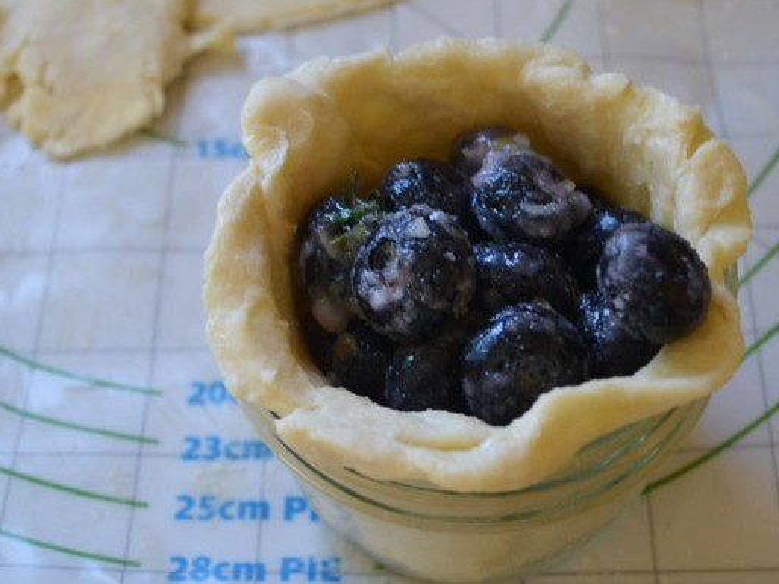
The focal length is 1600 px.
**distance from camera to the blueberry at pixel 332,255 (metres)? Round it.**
0.24 m

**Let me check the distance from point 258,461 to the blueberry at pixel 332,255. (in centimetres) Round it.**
6 cm

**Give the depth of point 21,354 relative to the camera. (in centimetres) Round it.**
29 cm

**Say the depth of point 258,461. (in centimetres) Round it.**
28 cm

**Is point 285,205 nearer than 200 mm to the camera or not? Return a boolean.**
false

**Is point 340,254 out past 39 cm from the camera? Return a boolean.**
false

